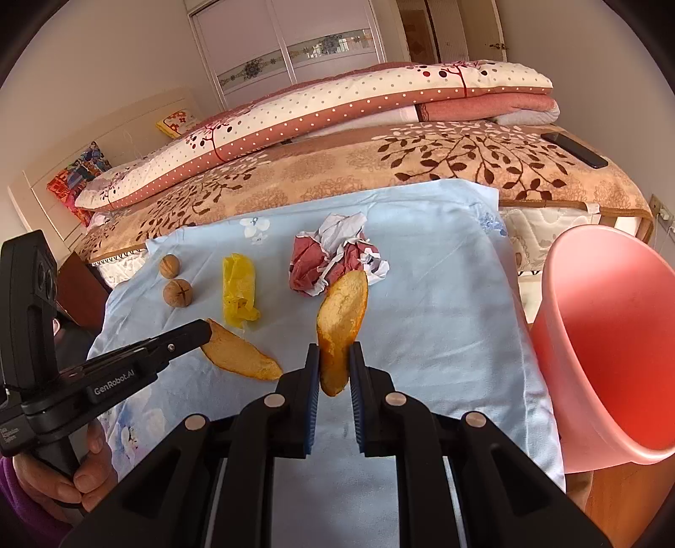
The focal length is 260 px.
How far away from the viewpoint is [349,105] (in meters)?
0.449

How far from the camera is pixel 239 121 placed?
0.520 m

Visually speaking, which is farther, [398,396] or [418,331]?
[418,331]

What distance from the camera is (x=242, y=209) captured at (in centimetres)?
40.6

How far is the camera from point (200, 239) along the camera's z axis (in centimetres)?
34.6

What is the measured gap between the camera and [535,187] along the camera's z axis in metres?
0.277

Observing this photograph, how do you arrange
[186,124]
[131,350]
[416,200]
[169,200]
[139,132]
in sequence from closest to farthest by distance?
[131,350] < [416,200] < [169,200] < [139,132] < [186,124]

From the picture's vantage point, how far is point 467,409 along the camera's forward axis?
0.130 m

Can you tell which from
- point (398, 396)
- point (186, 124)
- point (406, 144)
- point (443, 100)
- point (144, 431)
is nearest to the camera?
point (398, 396)

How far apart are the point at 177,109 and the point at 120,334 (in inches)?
86.05

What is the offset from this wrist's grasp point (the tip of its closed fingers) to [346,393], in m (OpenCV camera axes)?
(0.006, 0.034, 0.033)

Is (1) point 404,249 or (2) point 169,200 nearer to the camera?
(1) point 404,249

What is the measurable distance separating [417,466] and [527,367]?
0.408 feet

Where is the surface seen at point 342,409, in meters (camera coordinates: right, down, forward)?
(0.005, 0.079, 0.154)

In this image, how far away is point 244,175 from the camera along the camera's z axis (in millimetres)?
486

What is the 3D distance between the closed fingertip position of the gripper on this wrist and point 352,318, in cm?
2.1

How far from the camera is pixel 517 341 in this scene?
13.9 centimetres

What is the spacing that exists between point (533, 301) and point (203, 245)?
61.6 centimetres

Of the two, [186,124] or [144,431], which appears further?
[186,124]

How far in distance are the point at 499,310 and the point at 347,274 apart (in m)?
0.117

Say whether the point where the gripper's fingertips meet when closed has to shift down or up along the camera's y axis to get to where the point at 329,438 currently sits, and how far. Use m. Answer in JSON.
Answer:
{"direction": "down", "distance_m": 0.058}

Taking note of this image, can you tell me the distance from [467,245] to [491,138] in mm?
301

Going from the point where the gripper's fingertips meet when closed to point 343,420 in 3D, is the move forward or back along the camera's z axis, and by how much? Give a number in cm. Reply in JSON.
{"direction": "forward", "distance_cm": 1.9}

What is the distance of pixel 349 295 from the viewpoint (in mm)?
138

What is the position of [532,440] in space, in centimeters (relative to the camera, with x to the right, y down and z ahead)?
(11.0, 8.7, 9.4)

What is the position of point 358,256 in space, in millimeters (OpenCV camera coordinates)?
(18, -23, 203)

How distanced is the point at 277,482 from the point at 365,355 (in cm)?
10.7
